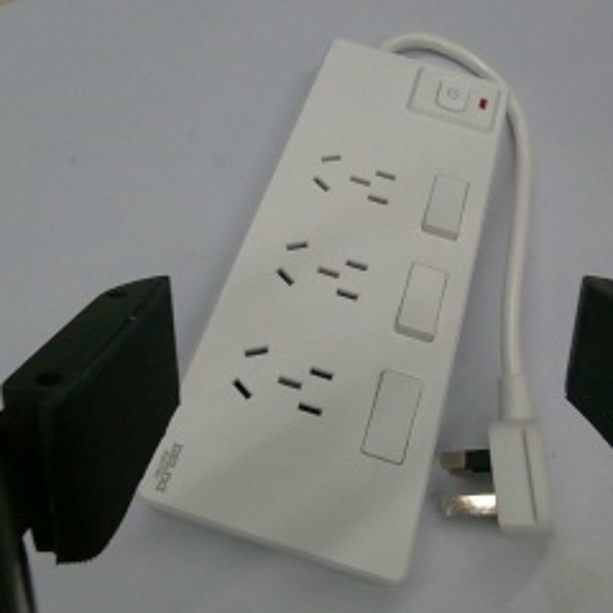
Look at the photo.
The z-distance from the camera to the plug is 167 mm.
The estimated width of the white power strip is 84 mm.
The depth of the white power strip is 195 mm.
